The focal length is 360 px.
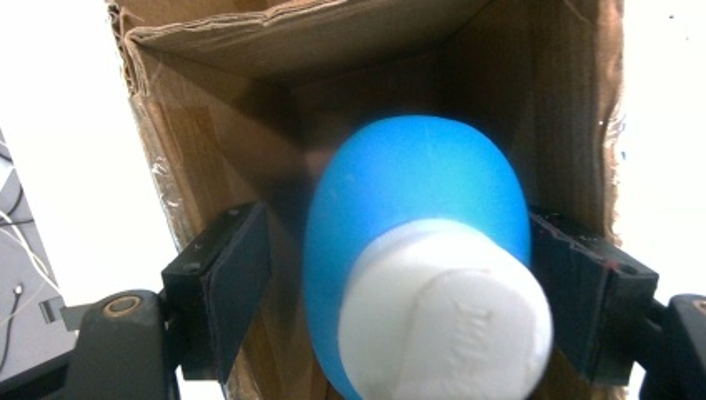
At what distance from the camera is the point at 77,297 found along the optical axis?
293 millimetres

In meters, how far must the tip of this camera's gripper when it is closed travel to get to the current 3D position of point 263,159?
0.06

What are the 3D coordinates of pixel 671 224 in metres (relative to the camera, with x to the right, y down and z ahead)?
(0.234, 0.017, 0.263)

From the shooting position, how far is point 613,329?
65 mm

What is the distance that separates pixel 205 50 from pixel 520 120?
0.09 m

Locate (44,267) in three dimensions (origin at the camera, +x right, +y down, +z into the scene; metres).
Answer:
(-0.873, 0.188, 1.013)

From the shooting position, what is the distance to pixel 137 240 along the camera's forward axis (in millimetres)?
276

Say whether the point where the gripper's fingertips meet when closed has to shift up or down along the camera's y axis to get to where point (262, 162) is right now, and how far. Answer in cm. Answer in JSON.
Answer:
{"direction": "up", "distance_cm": 2.3}

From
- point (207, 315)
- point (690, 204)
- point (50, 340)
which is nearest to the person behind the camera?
point (207, 315)

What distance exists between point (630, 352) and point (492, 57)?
0.327 ft

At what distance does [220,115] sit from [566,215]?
0.327ft

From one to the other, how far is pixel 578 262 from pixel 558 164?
35 mm

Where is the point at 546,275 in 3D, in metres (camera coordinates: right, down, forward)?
(0.043, 0.017, 0.079)

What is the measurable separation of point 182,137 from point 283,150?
0.324 feet

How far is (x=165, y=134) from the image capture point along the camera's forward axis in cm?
8.1

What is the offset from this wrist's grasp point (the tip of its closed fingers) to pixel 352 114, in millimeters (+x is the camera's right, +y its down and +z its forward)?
(-10, -63, 118)

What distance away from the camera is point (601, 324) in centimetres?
6.6

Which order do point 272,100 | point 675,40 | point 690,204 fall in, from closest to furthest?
point 272,100, point 675,40, point 690,204

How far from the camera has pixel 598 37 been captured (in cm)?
7.3

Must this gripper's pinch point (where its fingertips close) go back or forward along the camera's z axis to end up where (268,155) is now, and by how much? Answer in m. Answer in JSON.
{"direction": "forward", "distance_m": 0.044}

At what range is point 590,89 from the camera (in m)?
0.08

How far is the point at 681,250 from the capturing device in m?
0.27

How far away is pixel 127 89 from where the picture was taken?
77 millimetres

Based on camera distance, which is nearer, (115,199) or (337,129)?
(337,129)

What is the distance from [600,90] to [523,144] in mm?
39

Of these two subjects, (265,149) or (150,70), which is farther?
(265,149)

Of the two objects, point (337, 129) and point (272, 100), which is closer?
point (272, 100)
